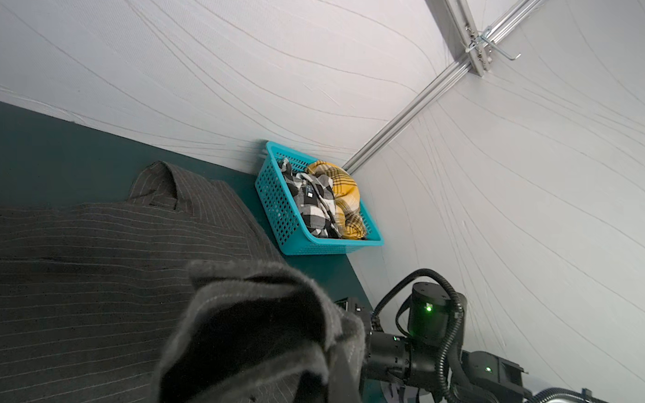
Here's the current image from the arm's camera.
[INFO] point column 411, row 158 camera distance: 0.862 m
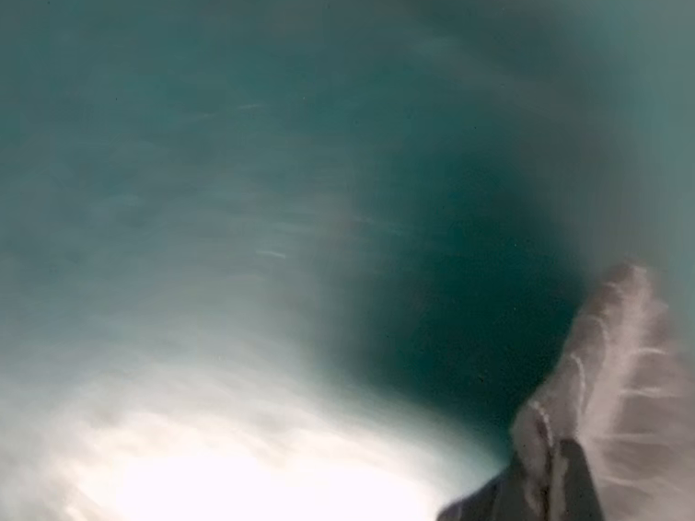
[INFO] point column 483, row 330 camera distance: 0.169 m
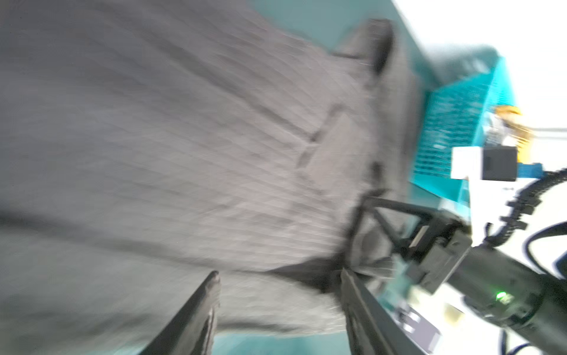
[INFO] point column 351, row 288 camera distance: 0.087 m
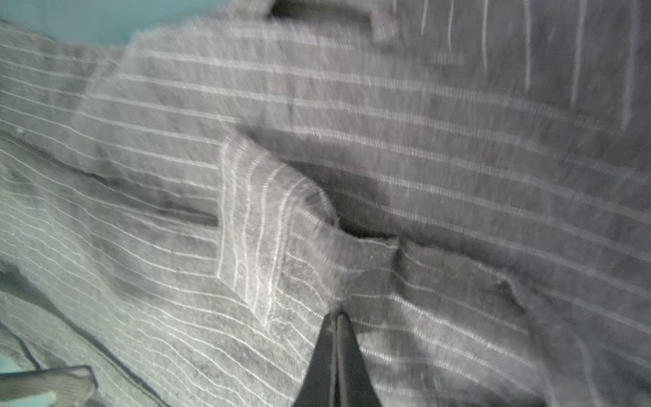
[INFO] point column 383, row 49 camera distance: 0.091 m
